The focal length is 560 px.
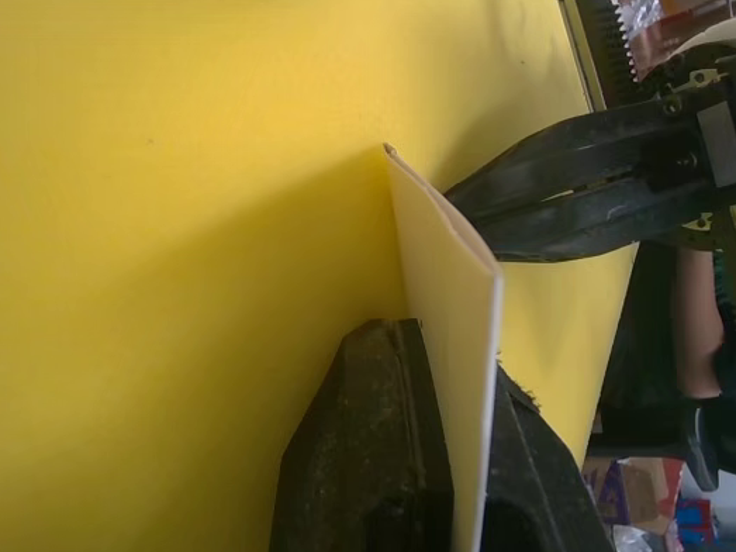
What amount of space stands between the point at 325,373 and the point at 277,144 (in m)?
0.03

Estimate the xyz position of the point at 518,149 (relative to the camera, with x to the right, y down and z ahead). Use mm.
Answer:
(33, -28, 124)

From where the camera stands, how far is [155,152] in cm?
6.7

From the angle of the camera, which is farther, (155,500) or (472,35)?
(472,35)

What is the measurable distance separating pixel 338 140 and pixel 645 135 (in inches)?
3.02

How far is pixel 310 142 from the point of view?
88 millimetres

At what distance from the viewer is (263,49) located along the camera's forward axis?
83mm

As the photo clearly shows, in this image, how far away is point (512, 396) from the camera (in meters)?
0.07

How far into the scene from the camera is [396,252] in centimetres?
10.3

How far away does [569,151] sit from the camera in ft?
0.41

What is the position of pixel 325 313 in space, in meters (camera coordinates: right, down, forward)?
(-0.007, 0.006, 0.085)

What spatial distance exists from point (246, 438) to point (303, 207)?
0.114 feet

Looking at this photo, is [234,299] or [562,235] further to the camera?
[562,235]

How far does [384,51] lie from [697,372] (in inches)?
36.96

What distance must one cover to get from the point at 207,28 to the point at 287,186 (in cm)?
2.3

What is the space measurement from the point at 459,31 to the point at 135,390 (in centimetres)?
12.3

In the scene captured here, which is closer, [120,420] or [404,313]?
[120,420]

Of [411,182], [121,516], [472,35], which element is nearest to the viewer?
[121,516]

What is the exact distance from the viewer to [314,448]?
65 mm

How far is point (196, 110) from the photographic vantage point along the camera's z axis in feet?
0.24

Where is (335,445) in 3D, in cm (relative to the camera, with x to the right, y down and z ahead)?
(-0.4, 2.0, 6.4)

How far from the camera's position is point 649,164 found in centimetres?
12.9

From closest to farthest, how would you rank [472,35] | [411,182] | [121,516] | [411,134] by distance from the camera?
[121,516], [411,182], [411,134], [472,35]
